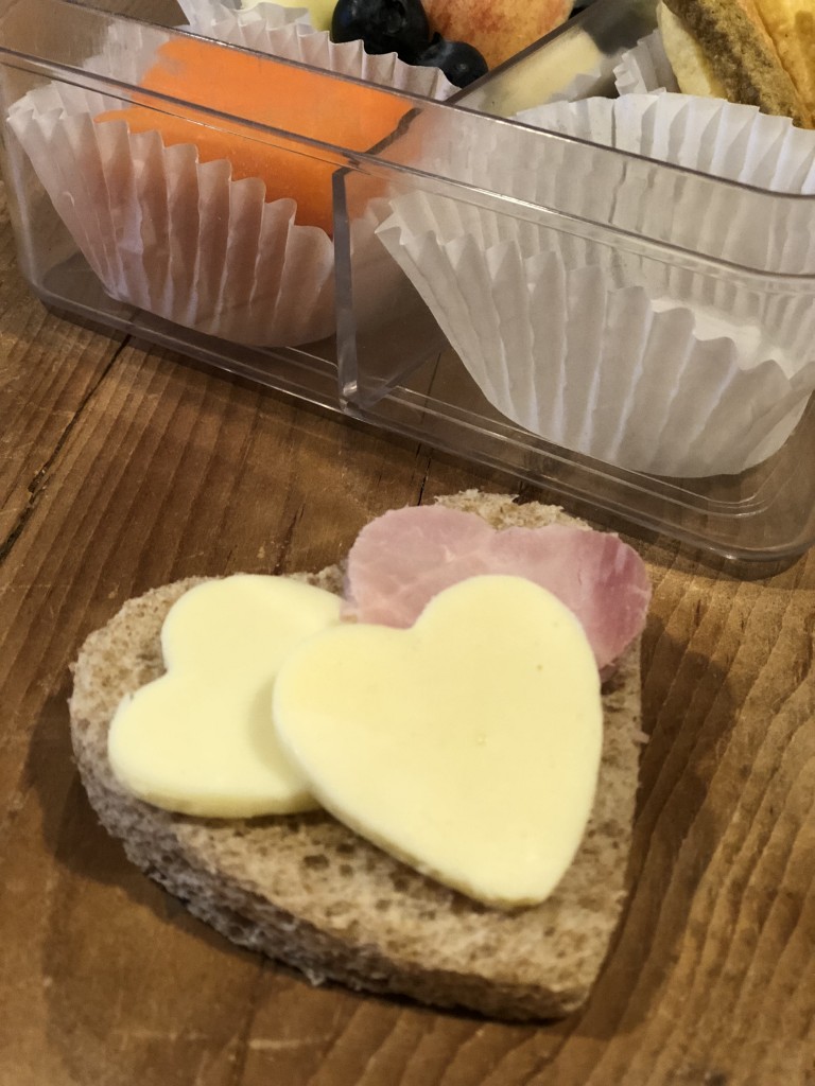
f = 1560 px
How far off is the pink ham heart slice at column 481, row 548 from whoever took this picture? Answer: 24.3 cm
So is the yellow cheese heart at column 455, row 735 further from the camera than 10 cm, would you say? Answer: yes
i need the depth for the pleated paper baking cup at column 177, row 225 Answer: 29.7 cm
